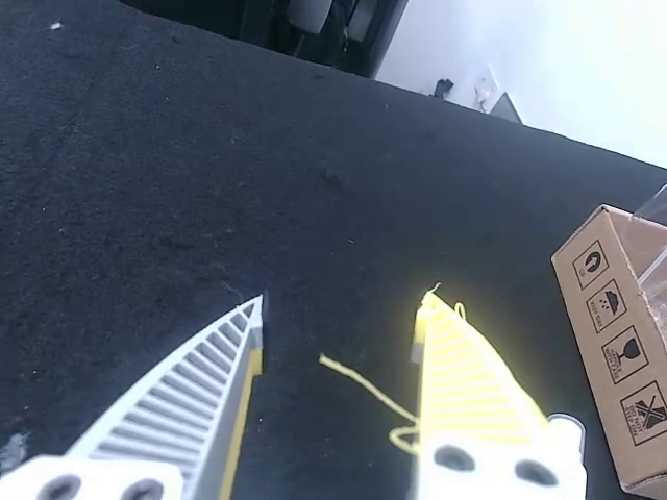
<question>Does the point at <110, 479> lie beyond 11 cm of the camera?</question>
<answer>No.</answer>
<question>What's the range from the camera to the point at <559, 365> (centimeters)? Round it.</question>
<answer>~27 cm.</answer>
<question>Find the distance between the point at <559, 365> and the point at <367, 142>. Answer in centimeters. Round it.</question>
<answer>~20 cm.</answer>
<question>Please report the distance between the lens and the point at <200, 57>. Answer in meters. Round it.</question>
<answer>~0.36 m.</answer>
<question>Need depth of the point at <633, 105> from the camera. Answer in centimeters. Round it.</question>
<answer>~91 cm.</answer>
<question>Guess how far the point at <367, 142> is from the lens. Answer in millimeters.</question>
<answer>~355 mm.</answer>
